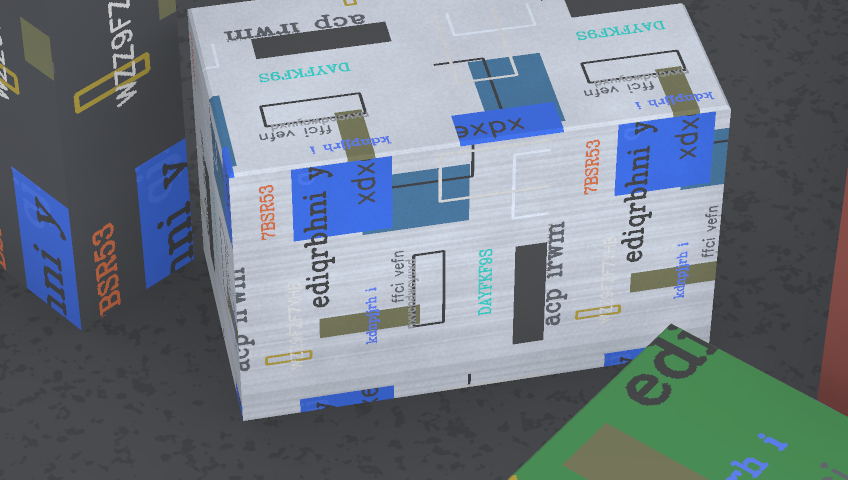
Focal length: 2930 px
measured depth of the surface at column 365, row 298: 69.5 centimetres.
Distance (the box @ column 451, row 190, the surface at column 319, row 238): 3.3 centimetres.
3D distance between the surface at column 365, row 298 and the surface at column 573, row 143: 6.3 centimetres.
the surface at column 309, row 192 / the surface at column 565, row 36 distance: 7.6 centimetres.
